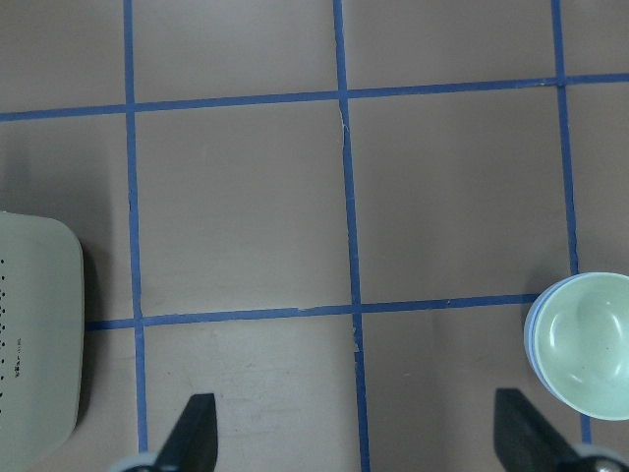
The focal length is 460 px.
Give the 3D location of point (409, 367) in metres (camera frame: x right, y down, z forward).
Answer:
(0.100, 0.141, 0.496)

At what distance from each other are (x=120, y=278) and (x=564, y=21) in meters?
0.575

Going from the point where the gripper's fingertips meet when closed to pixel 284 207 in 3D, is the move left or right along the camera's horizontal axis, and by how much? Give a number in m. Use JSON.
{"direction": "left", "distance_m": 0.049}

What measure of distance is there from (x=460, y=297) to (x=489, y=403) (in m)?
0.119

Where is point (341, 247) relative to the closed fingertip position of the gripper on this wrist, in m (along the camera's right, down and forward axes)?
(0.015, -0.047, 0.343)

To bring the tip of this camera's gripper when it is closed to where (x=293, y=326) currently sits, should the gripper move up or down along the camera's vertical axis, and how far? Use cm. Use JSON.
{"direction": "down", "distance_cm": 4.0}

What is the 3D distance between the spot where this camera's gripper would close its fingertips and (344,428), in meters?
0.365

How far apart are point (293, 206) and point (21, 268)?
26.4 cm

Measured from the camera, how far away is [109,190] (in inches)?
20.04

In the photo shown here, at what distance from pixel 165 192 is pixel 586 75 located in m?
0.489

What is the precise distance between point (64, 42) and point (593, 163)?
0.611m

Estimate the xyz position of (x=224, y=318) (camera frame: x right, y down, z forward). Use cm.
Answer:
(-10.1, 8.8, 50.0)

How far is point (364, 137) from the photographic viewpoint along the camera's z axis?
20.02 inches

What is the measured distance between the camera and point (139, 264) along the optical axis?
0.505 m

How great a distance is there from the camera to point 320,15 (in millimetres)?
516

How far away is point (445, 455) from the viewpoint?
492mm

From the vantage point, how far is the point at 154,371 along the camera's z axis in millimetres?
499

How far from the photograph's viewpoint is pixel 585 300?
1.584 ft

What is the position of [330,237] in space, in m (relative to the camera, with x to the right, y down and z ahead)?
(0.015, 0.000, 0.504)

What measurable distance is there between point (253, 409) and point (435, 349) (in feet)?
0.687

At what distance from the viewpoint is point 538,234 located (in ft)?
1.650

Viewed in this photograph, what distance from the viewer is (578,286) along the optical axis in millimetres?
466
